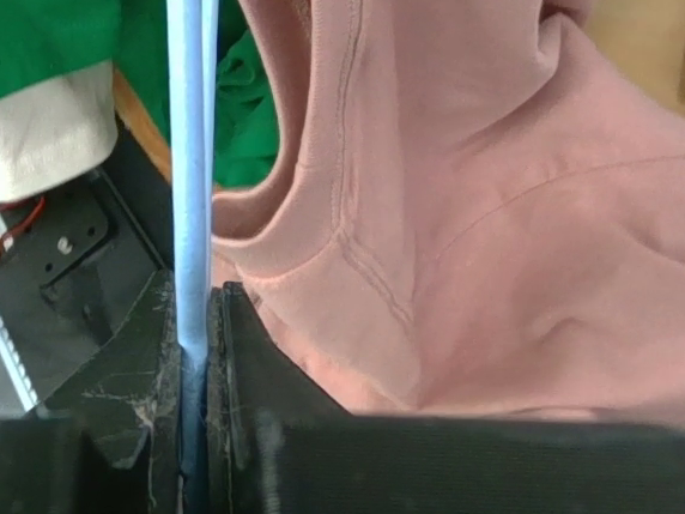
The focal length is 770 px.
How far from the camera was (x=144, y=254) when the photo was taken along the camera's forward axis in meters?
0.519

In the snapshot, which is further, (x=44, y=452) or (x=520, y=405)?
(x=520, y=405)

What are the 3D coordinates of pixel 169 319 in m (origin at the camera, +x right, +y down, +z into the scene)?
(-0.025, 0.009, 0.111)

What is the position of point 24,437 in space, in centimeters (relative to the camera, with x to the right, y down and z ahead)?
(-1.4, 0.8, 3.3)

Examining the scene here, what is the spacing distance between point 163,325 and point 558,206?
0.257 metres

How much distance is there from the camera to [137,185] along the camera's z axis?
1.789 feet

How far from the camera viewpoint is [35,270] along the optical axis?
20.99 inches

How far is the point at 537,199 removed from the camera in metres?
0.339

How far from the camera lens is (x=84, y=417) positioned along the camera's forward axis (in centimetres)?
7.5

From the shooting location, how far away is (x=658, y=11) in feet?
1.560

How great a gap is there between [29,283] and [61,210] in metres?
0.058

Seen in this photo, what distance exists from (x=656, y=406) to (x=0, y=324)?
1.355ft

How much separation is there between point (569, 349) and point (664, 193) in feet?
0.242

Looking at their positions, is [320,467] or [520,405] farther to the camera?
[520,405]

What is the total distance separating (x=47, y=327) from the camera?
0.515 m

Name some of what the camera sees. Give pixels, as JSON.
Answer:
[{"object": "thin blue hanger", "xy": [187, 42]}]

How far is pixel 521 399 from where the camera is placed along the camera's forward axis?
1.127 feet
